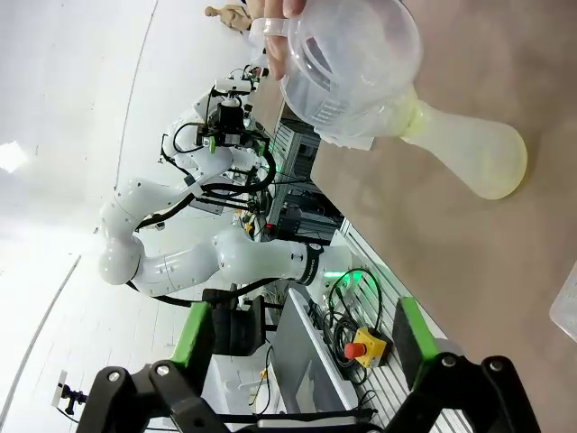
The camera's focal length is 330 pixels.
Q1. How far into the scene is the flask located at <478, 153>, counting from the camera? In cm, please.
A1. ~31.9 centimetres

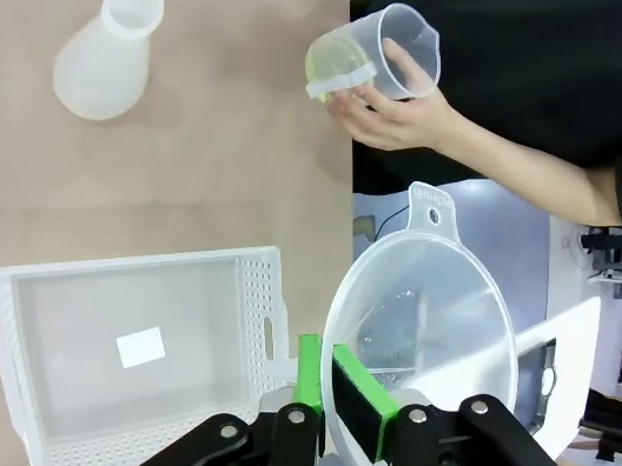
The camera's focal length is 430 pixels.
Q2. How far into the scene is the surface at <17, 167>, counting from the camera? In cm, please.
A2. ~35.4 centimetres

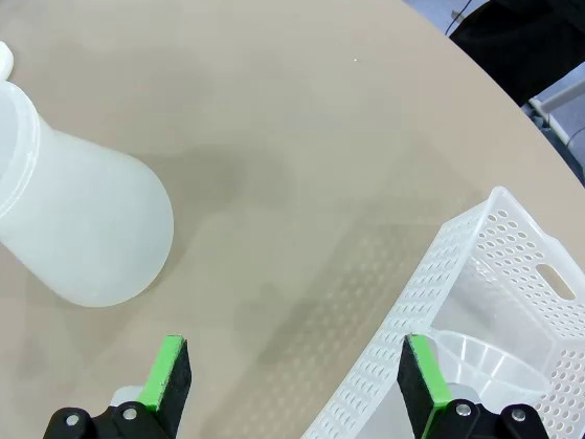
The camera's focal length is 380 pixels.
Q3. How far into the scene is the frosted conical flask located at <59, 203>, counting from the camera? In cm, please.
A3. ~11.9 centimetres

